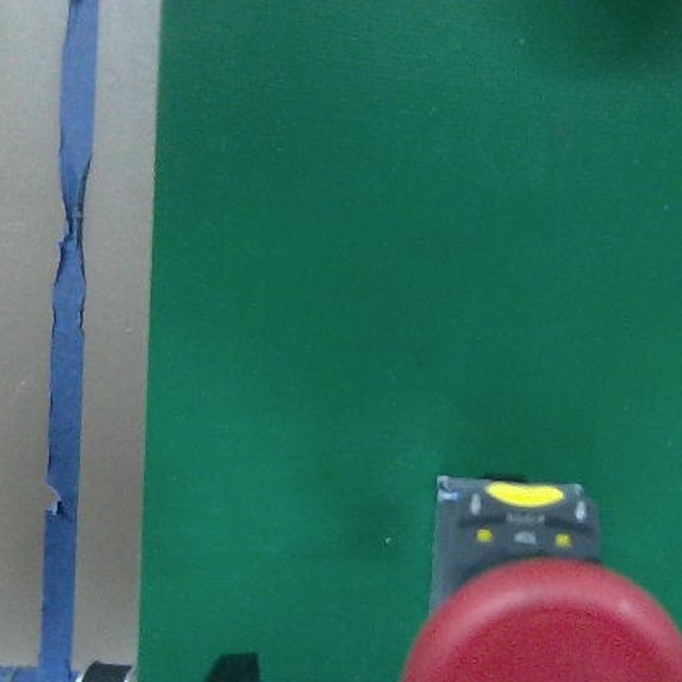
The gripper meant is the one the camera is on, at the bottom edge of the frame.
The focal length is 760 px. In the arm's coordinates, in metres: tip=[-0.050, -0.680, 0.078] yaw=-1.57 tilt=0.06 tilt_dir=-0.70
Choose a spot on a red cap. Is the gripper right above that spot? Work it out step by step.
Red cap: at (550, 674)
Where the gripper would land: (486, 666)
Gap right in the picture ≈ 0.008 m
Gap up in the picture ≈ 0.010 m
Picture right, in the arm's axes = (cos(yaw), sin(yaw)) = (cos(-1.57), sin(-1.57)) = (0.001, -1.000)
Picture up, in the arm's axes = (-sin(yaw), cos(yaw)) = (1.000, 0.001)
Move = gap right × picture right + gap up × picture up = 0.008 × (0.001, -1.000) + 0.010 × (1.000, 0.001) = (0.010, -0.008) m
Target = tip + move = (-0.050, -0.680) + (0.010, -0.008) = (-0.040, -0.688) m
Length of the move = √(0.010² + (-0.008)²) = 0.013 m
Lined up (within 0.02 m)? 0.013 < 0.02, so yes
